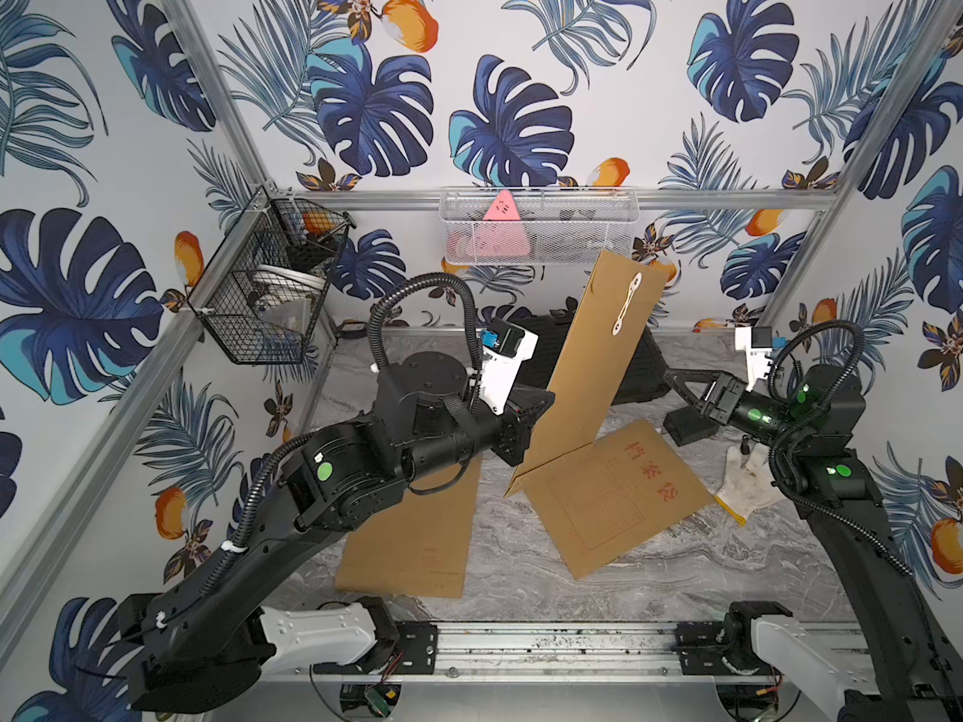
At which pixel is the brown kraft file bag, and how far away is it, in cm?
(425, 553), 86.1 cm
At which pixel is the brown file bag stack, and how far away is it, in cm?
(595, 502), 93.0 cm
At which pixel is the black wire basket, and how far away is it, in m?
(293, 248), 0.993 m
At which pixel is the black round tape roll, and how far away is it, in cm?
(349, 329), 123.1 cm
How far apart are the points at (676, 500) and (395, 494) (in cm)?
70.8
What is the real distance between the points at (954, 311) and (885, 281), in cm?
16.3
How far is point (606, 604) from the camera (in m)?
0.810
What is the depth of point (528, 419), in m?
0.455
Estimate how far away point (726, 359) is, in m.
1.187
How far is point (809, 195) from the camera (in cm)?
96.1
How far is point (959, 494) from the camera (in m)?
0.683
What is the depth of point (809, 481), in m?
0.517
